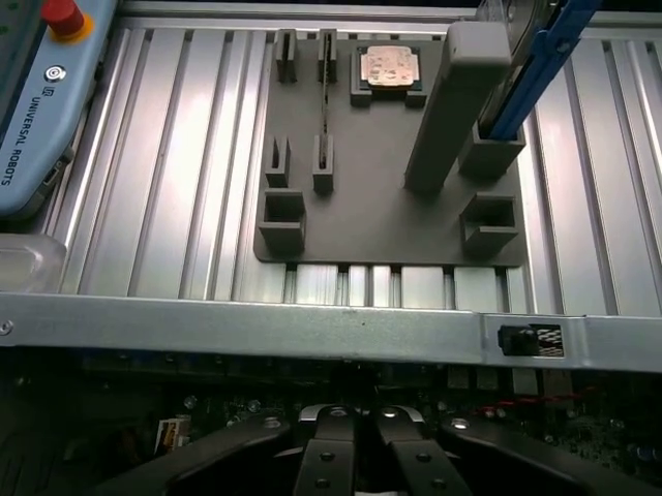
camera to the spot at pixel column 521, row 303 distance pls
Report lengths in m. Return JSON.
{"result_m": 0.300}
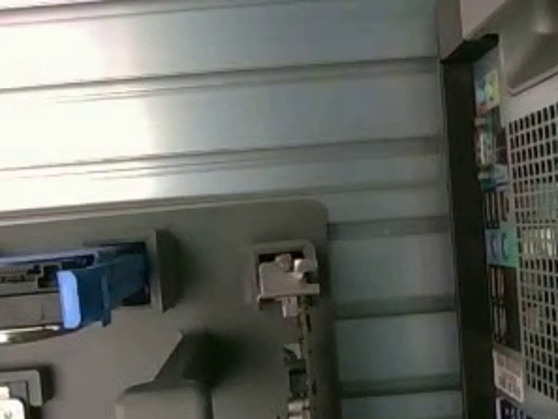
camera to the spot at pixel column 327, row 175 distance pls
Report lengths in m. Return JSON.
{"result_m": 0.371}
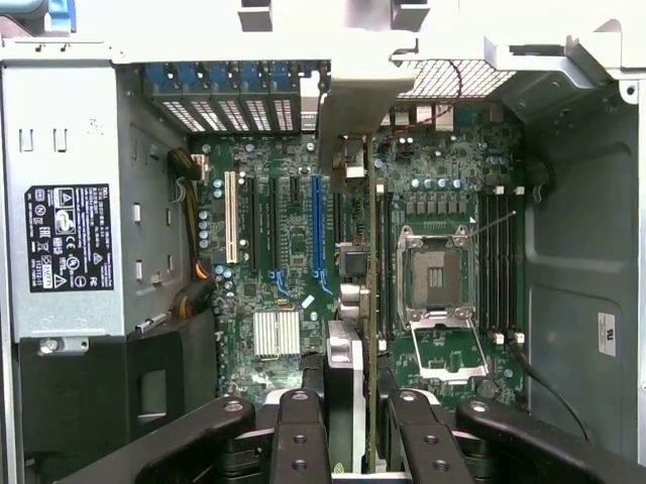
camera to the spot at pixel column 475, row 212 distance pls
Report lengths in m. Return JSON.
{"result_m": 0.393}
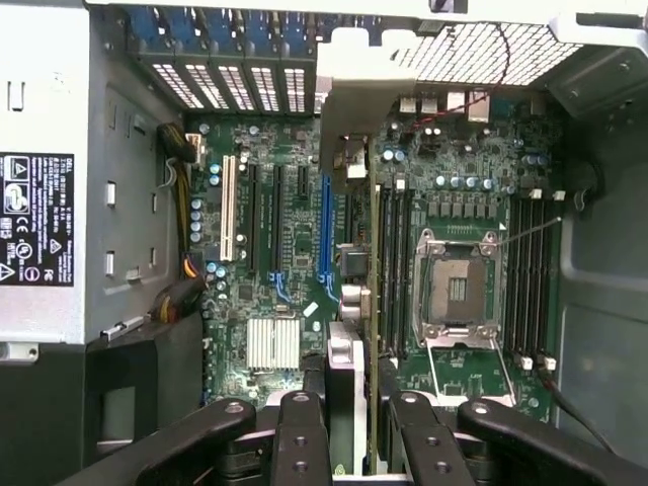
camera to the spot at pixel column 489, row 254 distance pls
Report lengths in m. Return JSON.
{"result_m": 0.341}
